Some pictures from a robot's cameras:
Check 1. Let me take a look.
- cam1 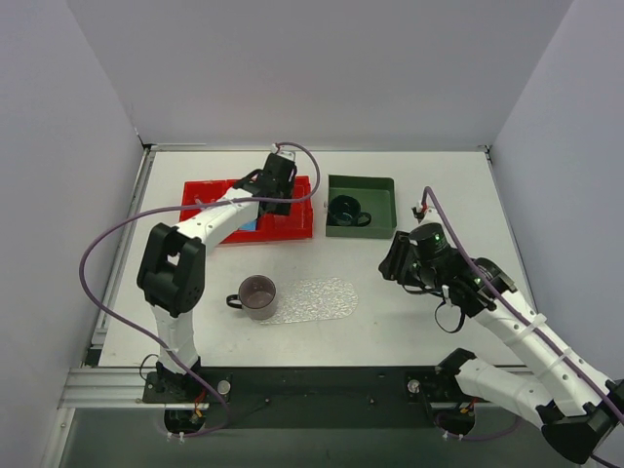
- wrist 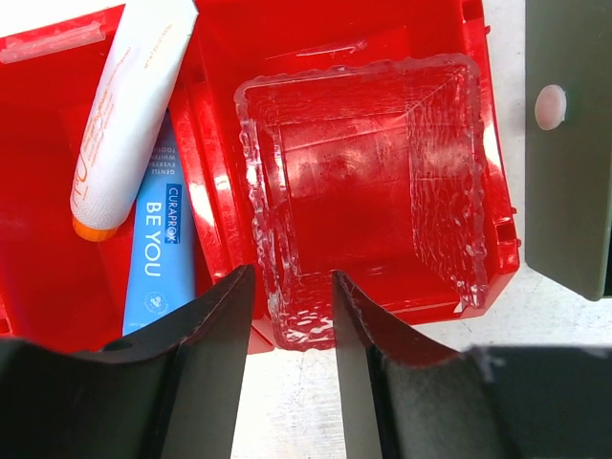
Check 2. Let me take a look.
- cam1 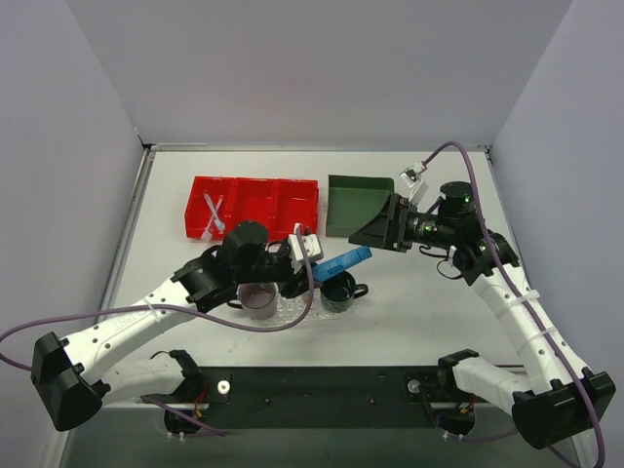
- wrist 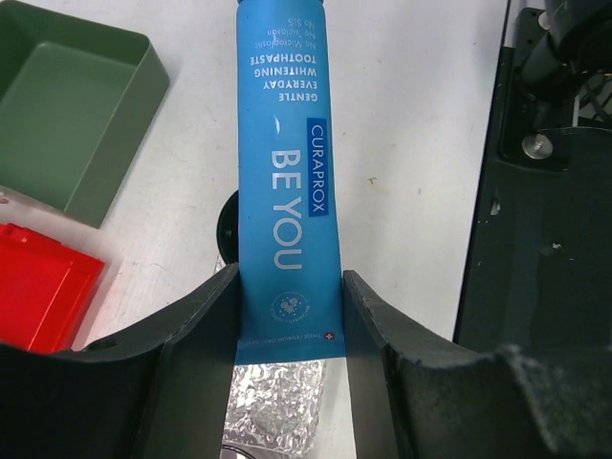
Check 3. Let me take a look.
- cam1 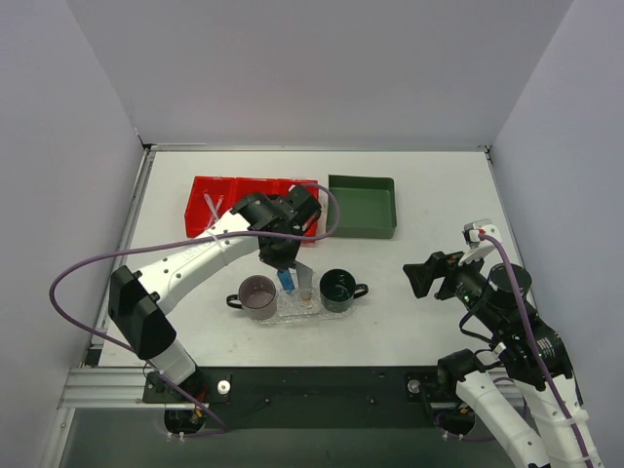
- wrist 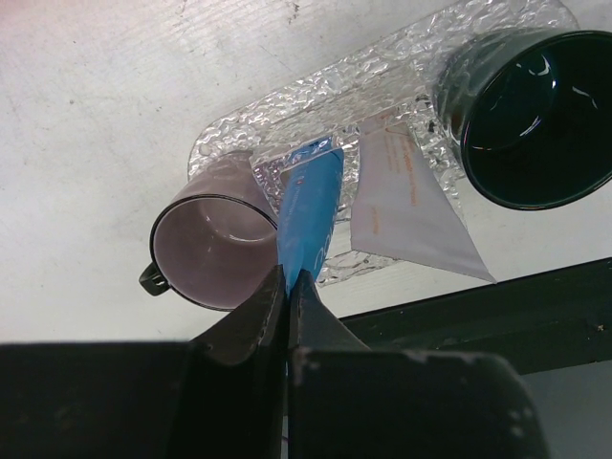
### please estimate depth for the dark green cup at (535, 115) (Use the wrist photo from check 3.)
0.251m

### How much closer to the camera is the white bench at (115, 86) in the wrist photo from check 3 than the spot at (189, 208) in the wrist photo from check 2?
0.115m

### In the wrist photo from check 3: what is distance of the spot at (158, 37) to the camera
0.252m

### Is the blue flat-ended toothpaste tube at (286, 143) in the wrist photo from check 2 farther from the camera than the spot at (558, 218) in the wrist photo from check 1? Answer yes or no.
No

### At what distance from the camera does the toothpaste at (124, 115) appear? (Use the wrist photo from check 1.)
0.149m

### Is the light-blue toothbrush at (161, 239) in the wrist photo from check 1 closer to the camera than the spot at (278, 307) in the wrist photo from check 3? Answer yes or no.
No

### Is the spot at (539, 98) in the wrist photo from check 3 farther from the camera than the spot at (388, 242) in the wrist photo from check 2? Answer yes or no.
No

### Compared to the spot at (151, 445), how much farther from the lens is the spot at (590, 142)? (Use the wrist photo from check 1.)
0.101m

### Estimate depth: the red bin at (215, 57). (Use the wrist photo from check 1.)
0.159m

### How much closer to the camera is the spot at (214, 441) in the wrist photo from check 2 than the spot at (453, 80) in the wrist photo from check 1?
0.041m

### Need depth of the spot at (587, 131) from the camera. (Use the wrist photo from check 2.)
0.395m

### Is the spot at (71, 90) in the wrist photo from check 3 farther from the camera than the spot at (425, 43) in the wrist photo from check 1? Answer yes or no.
Yes

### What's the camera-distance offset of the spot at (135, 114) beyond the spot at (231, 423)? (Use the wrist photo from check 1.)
0.036m

